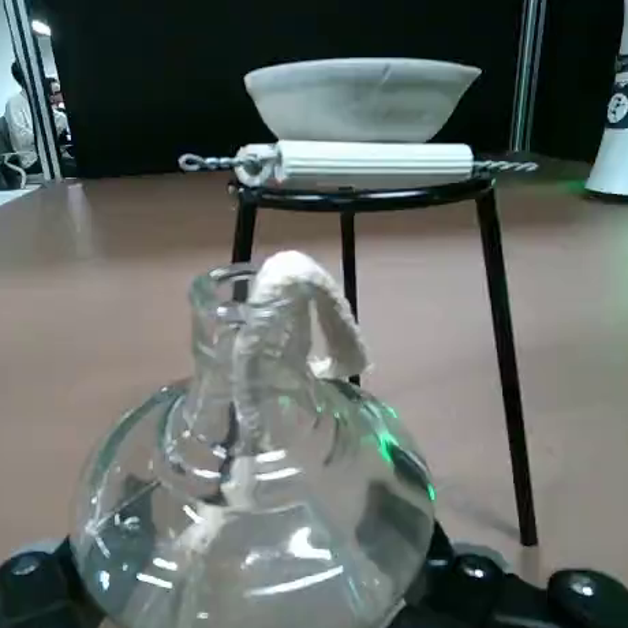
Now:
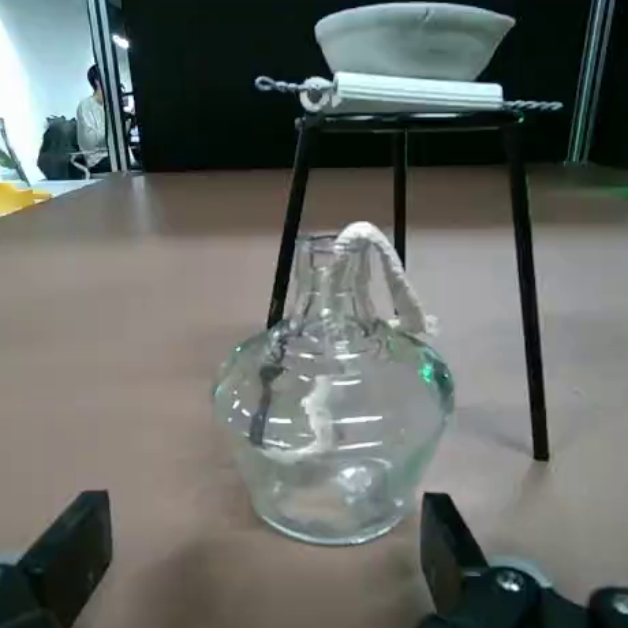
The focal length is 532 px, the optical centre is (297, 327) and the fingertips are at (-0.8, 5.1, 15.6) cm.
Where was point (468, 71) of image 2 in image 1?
[431, 130]
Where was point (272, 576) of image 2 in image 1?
out of view
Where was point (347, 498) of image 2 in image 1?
out of view
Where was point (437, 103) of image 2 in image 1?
[397, 171]
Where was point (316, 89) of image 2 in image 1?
[254, 161]
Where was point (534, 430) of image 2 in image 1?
[520, 514]
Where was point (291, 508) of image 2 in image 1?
out of view
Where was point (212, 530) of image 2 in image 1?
out of view
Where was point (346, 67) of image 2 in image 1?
[289, 133]
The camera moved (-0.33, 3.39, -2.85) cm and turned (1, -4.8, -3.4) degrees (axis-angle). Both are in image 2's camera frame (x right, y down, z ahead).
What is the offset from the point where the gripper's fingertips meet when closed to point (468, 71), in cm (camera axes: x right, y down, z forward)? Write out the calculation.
Same point in image 1: (431, 130)
Lens distortion: small
With the camera's turn undone = (431, 130) rotated by (-1, 4.8, 3.4) degrees = (490, 145)
Parallax in y = 145 − 71 = 74 px
Pixels from centre = 145 − 327 = -182 px
Depth = (focal length × move down − pixels from centre × move ahead) / parallax = (532 × 3.39 − (-182) × (-2.85)) / 74 = (1803.48 − 518.7) / 74 = 1284.78 / 74 = 17.4 cm
Right of the camera = (x − centre x) × depth / focal length = (468 − 297) × 17.4 / 532 = 5.6 cm
Down from the camera = (y − centre y) × depth / focal length = (71 − 327) × 17.4 / 532 = -8.4 cm
Offset = (right, down, depth) − fingertips = (5.6, -8.4, 17.4) − (-0.8, 5.1, 15.6) = (6.4, -13.5, 1.8) cm
Is that point where the fingertips would close? no
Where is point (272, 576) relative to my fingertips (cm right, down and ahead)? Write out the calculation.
Same point in image 1: out of view, so can't triangulate
Depth ≈ 15.6 cm
Right of the camera = (x − centre x) × depth / focal length = (272 − 297) × 15.6 / 532 = -0.7 cm
Down from the camera = (y − centre y) × depth / focal length = (576 − 327) × 15.6 / 532 = 7.3 cm
Offset = (right, down, depth) − fingertips = (-0.7, 7.3, 15.6) − (-0.8, 5.1, 15.6) = (0.1, 2.2, 0.0) cm
Is that point where the fingertips would close? no
